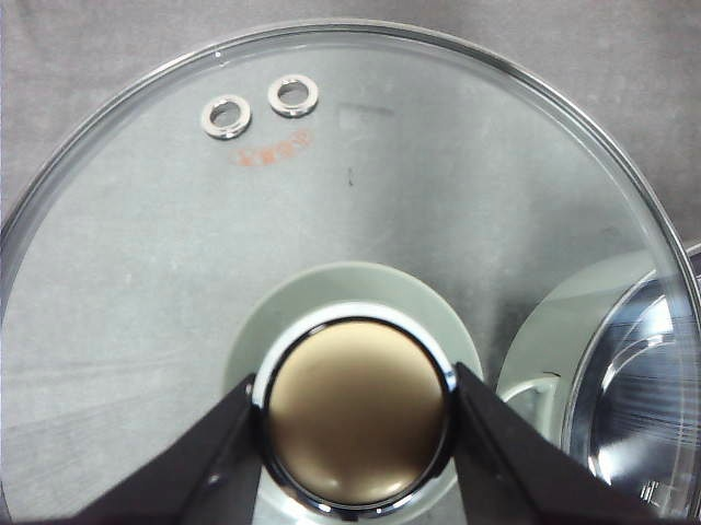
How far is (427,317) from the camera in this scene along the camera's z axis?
132 millimetres

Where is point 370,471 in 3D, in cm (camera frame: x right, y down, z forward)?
(0.1, 4.4, 10.5)

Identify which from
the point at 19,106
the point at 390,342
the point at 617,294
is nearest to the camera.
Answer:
the point at 390,342

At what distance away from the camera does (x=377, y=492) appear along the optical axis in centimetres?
10.5

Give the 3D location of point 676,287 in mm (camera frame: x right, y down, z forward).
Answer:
(108, 9, 174)

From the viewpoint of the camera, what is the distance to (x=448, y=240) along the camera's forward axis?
0.398m

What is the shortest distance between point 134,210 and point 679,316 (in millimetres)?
379

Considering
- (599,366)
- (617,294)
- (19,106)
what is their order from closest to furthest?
(599,366) → (617,294) → (19,106)

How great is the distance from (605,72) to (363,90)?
0.202 metres

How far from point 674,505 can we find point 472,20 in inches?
15.37

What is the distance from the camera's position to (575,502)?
0.073m

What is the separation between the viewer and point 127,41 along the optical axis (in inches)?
16.80

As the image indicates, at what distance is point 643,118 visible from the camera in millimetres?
409

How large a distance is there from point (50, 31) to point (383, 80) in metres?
0.291

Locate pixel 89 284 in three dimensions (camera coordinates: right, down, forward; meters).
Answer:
(-0.217, 0.018, 0.394)

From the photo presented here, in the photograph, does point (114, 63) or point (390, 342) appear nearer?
point (390, 342)

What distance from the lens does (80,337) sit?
38.7cm

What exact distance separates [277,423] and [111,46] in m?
0.435

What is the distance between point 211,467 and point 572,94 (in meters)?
0.423

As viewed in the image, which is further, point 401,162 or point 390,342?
point 401,162

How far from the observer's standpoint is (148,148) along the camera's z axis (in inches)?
16.20

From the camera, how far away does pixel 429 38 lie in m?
0.165

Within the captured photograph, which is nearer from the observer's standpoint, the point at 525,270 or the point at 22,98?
the point at 525,270
